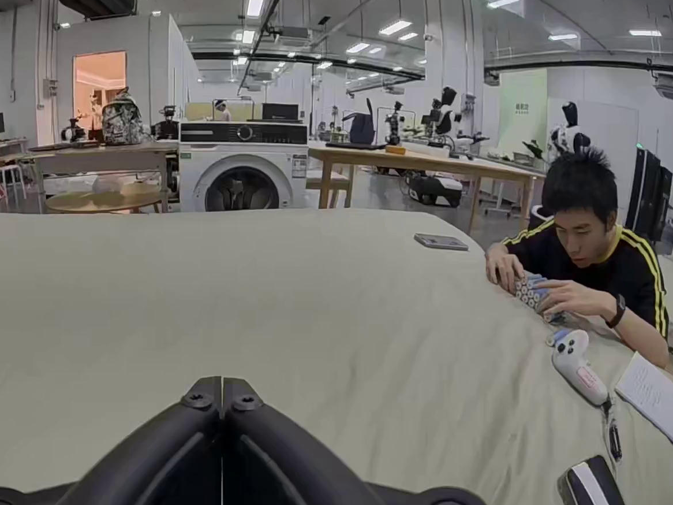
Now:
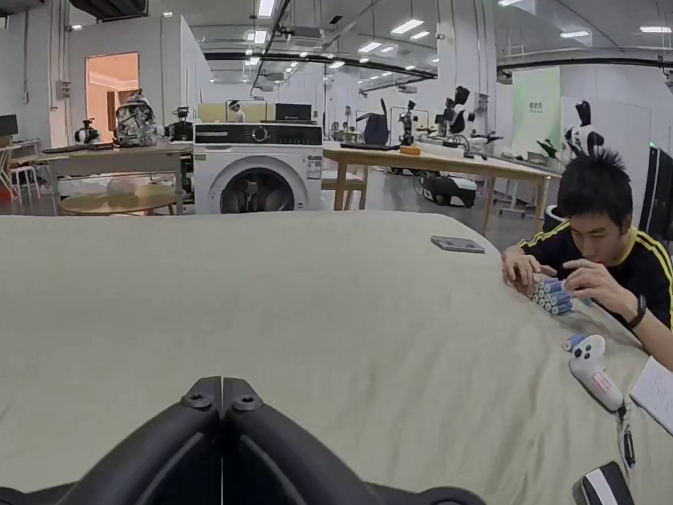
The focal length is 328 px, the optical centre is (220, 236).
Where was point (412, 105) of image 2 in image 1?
[399, 106]
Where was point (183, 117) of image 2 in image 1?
[170, 116]
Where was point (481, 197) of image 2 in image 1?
[466, 197]
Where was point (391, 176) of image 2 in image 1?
[377, 176]
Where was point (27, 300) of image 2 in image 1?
[11, 296]
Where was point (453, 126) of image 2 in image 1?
[440, 127]
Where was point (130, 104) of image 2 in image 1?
[116, 103]
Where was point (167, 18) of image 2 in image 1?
[156, 17]
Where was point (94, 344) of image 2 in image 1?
[76, 339]
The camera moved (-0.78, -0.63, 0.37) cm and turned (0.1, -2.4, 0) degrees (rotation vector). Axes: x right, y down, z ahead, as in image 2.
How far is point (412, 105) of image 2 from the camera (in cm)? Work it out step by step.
Match in image 1: (399, 106)
Lens distortion: too large to triangulate
Estimated depth: about 553.0 cm
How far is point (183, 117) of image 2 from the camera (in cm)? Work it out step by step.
Match in image 1: (170, 116)
Lens distortion: small
Without the rotation = (170, 116) rotated by (-0.1, 2.4, 0) degrees = (184, 117)
Disparity in x = 184 - 183 = 1 px, too small to triangulate
Estimated depth: about 281.7 cm
